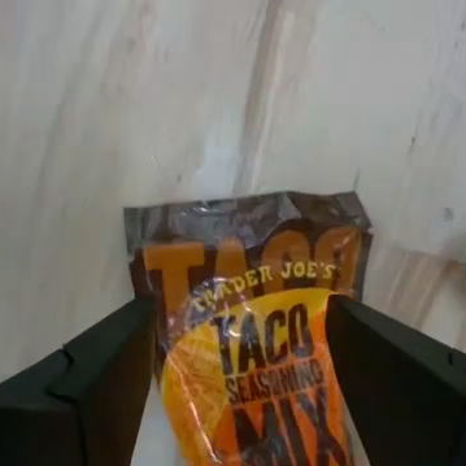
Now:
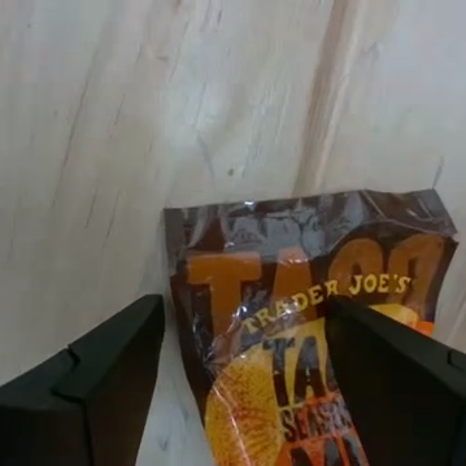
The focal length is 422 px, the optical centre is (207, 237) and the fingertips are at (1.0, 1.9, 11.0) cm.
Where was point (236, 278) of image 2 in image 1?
[184, 264]
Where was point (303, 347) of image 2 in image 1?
[244, 323]
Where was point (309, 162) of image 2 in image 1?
[245, 170]
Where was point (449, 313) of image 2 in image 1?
[377, 299]
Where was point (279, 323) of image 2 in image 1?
[222, 303]
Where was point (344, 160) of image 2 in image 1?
[275, 167]
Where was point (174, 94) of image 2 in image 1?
[131, 116]
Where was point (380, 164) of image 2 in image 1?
[306, 171]
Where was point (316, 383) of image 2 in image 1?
[257, 356]
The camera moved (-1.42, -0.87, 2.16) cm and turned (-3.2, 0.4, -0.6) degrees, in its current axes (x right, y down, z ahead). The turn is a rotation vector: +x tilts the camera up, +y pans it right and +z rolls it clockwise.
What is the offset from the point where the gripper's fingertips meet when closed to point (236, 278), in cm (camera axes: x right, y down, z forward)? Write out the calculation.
In image 1: (184, 264)
Lens distortion: small
Corrected for the turn = (184, 264) rotated by (3.2, -0.4, 0.6) degrees = (181, 240)
Parallax in x = 181 − 236 = -55 px
Pixels from centre = 181 − 207 = -26 px
Depth = (focal length × move right − pixels from centre × move ahead) / parallax = (422 × (-1.42) − (-26) × 2.16) / (-55) = (-599.24 − (-56.16)) / (-55) = -543.08 / (-55) = 9.9 cm
Right of the camera = (x − centre x) × depth / focal length = (236 − 207) × 9.9 / 422 = 0.7 cm
Down from the camera = (y − centre y) × depth / focal length = (278 − 237) × 9.9 / 422 = 1.0 cm
From the fingertips = (right, down, depth) − fingertips = (0.7, 1.0, 9.9) − (1.0, 1.9, 11.0) = (-0.3, -0.9, -1.1) cm
Would closing now pinch that exact spot? maybe
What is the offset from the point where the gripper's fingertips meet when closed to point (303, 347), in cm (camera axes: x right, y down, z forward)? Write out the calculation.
In image 1: (244, 323)
Lens distortion: small
Corrected for the turn = (244, 323) rotated by (3.2, -0.4, 0.6) degrees = (240, 299)
Parallax in x = 240 − 303 = -63 px
Pixels from centre = 240 − 207 = 33 px
Depth = (focal length × move right − pixels from centre × move ahead) / parallax = (422 × (-1.42) − 33 × 2.16) / (-63) = (-599.24 − 71.28) / (-63) = -670.52 / (-63) = 10.6 cm
Right of the camera = (x − centre x) × depth / focal length = (303 − 207) × 10.6 / 422 = 2.4 cm
Down from the camera = (y − centre y) × depth / focal length = (347 − 237) × 10.6 / 422 = 2.8 cm
From the fingertips = (right, down, depth) − fingertips = (2.4, 2.8, 10.6) − (1.0, 1.9, 11.0) = (1.4, 0.9, -0.4) cm
Would closing now pinch that exact spot? yes
